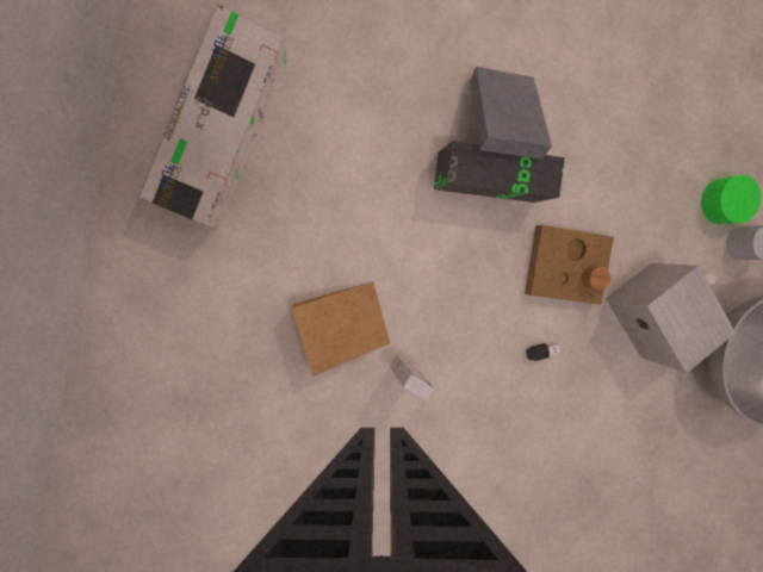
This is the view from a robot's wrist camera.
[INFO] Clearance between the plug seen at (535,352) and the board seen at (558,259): 43 mm
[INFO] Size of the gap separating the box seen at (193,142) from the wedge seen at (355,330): 88 mm
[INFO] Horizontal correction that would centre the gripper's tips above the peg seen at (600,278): 242 mm
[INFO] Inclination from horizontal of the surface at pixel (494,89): 32°
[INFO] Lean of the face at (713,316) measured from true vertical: 90°
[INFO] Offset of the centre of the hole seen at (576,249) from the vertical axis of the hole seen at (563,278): 30 mm
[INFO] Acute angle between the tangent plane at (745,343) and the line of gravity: 90°
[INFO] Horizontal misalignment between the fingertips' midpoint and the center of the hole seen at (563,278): 213 mm
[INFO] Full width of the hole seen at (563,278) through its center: 11 mm
